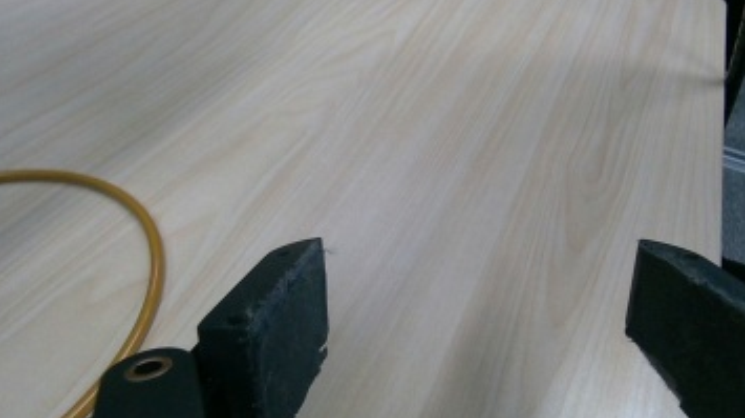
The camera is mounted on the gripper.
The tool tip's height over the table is 3.2 inches.
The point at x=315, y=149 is 0.0 inches above the table.
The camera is 6.9 inches above the table.
